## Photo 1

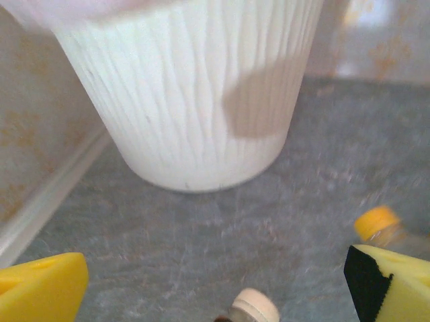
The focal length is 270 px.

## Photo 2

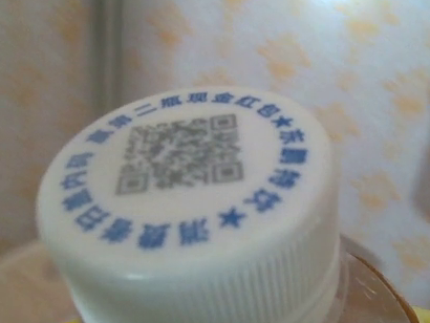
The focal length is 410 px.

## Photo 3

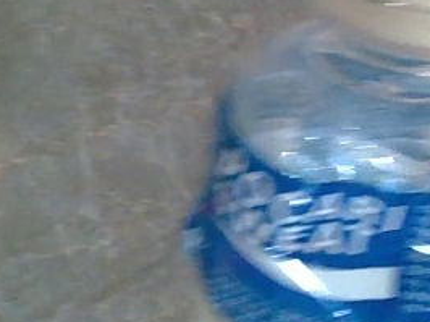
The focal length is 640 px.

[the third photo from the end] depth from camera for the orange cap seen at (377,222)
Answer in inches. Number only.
7.8

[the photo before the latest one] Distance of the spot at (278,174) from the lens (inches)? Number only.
2.5

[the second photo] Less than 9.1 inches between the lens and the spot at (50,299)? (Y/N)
N.

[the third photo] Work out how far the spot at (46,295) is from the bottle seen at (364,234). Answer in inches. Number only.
10.3

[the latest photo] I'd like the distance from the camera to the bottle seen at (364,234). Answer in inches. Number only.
4.2

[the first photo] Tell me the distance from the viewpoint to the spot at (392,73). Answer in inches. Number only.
16.0

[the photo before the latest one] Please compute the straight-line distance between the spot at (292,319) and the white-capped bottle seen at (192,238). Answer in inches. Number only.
0.8

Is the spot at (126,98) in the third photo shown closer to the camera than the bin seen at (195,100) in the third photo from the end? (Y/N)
N.

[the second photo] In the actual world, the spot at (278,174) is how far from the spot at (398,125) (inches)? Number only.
16.1

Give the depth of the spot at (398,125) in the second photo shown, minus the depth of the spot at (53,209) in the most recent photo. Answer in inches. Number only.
3.2

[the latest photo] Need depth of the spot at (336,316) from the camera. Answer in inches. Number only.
4.5

